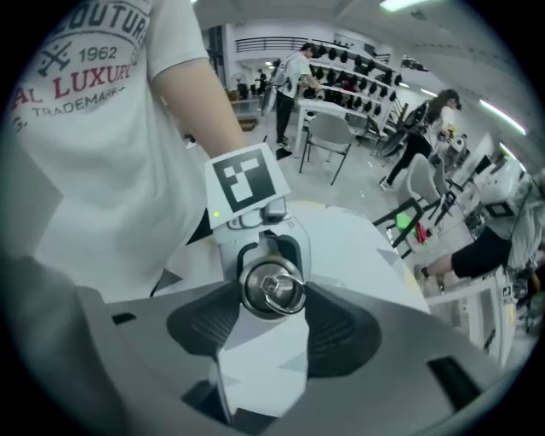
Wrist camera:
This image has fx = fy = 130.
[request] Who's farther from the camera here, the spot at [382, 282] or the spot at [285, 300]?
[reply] The spot at [382, 282].
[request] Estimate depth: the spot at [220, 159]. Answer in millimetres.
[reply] 85 mm.
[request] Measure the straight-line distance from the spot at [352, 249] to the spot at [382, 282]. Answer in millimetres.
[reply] 98 mm.
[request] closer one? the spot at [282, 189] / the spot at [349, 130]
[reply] The spot at [282, 189].
